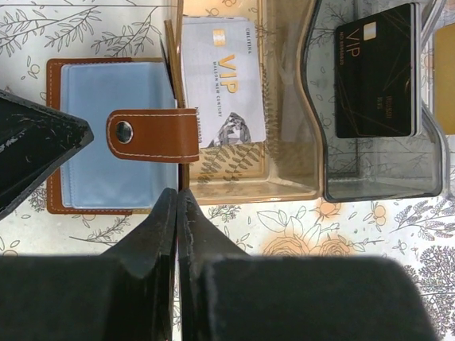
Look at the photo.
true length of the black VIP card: 8.3 cm.
